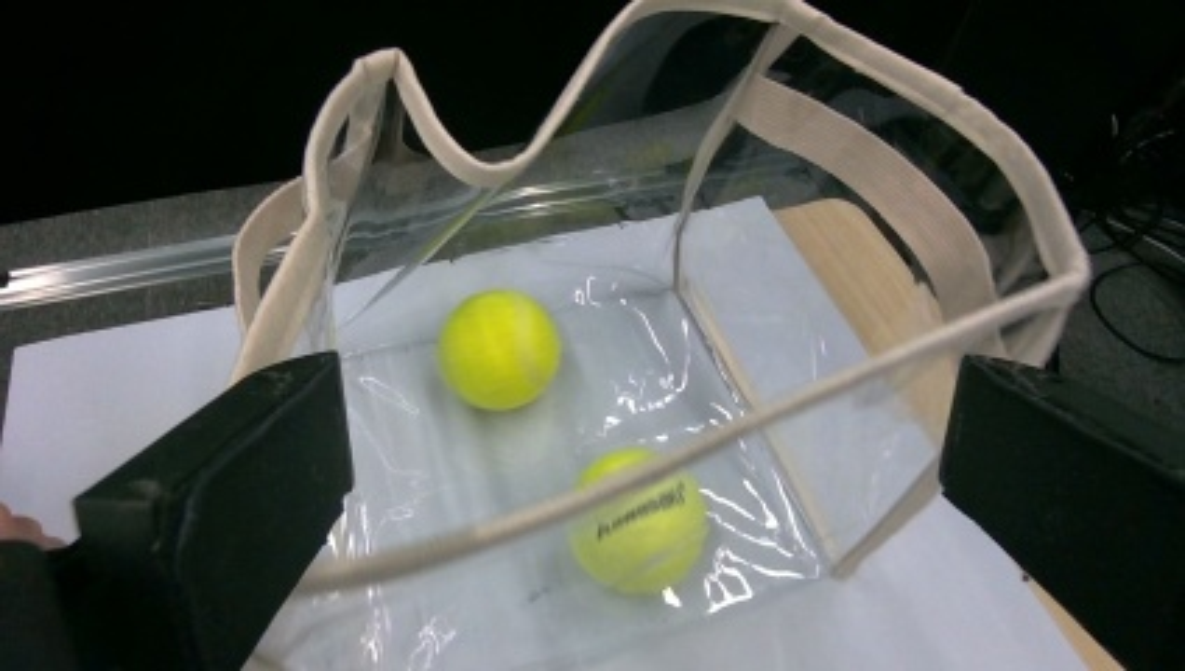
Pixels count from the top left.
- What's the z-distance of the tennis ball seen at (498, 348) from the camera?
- Looks like 33.2cm.
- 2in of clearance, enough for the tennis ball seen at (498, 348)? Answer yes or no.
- no
